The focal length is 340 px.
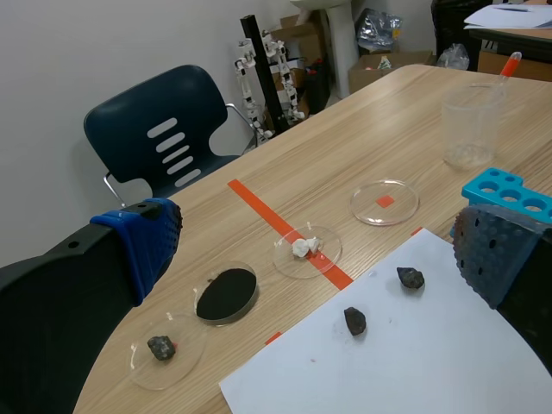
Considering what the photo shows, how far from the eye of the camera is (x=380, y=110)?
2.247ft

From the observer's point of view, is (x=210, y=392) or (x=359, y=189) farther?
(x=359, y=189)

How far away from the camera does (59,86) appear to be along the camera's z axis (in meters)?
1.01

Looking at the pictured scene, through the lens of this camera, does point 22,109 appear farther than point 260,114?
No

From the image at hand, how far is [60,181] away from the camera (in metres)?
1.04

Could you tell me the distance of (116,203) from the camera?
1.22 meters

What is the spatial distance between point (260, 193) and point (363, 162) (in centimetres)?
18.2

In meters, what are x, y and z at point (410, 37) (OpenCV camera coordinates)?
(0.926, -1.235, 2.360)

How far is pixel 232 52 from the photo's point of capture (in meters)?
1.78

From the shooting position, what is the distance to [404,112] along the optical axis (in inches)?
25.77

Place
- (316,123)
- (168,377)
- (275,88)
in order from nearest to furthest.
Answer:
(168,377) < (316,123) < (275,88)

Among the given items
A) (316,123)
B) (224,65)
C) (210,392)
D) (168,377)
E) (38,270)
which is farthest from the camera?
(224,65)

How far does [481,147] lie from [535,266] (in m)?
0.46

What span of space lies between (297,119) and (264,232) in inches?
74.96

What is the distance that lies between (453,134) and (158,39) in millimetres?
1255

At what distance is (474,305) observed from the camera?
0.33 metres

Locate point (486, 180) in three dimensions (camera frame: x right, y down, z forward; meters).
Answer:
(0.218, -0.034, 0.355)

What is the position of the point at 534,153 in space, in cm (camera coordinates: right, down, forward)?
(35.7, -8.3, 47.0)

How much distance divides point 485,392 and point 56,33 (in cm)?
130.1

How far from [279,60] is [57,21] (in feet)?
4.31

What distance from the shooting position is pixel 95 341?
80 mm

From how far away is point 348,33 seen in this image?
7.164 feet

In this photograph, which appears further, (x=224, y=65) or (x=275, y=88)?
(x=275, y=88)
